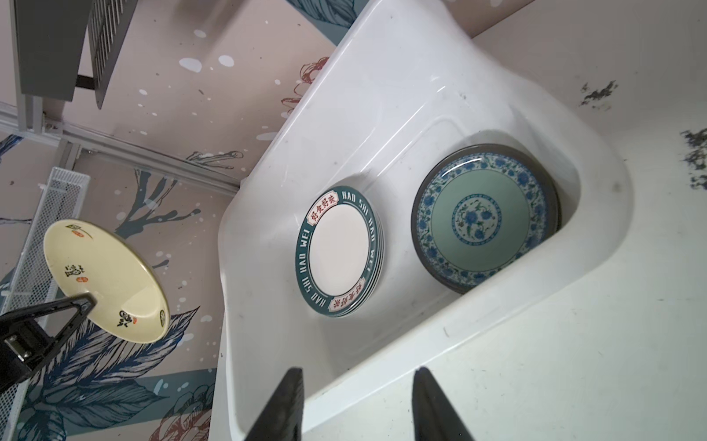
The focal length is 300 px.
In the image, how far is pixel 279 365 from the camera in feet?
1.39

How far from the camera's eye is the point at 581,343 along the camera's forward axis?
0.835 feet

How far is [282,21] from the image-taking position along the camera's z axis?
406 millimetres

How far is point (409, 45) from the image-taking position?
340mm

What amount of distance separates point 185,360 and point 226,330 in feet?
1.46

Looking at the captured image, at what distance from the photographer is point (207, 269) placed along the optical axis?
0.80 meters

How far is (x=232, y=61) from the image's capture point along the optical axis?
0.47m

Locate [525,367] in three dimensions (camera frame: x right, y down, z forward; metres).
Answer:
(0.162, 0.129, 0.280)

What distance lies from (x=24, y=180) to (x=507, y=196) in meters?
0.84

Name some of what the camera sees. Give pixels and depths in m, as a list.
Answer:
- white plastic bin [393,45]: 0.341 m
- teal floral plate [484,218]: 0.318 m
- pale yellow plate [104,280]: 0.343 m

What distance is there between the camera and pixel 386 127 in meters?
0.43

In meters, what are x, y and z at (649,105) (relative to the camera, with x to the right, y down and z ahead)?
(0.257, -0.094, 0.250)

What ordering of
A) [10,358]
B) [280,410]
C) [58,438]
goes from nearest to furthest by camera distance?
[280,410], [10,358], [58,438]

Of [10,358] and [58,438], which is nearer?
[10,358]

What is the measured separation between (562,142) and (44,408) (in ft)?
2.85

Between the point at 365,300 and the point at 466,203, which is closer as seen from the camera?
the point at 466,203

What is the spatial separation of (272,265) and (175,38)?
355 mm

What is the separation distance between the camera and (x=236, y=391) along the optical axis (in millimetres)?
363
